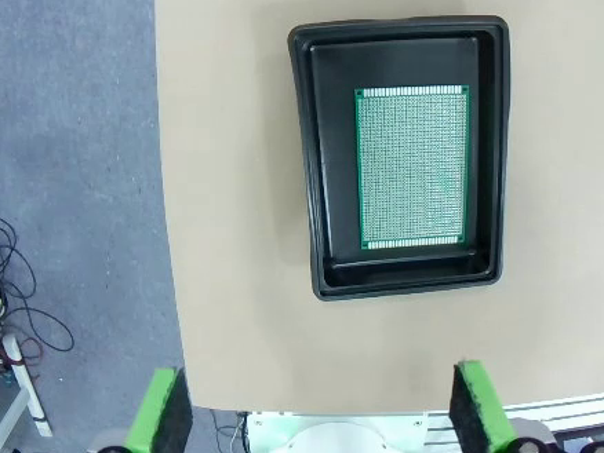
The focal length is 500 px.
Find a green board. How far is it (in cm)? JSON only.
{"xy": [413, 130], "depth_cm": 33.9}
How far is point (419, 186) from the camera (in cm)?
35.5
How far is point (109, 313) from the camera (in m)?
1.47
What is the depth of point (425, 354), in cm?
41.7
